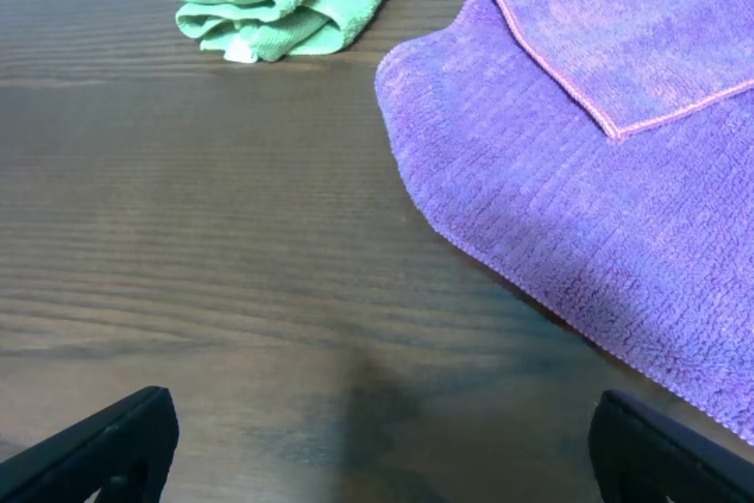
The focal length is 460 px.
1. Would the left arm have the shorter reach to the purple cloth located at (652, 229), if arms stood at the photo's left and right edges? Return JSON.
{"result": "no"}
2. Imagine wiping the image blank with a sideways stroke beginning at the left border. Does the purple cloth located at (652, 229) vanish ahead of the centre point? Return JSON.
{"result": "no"}
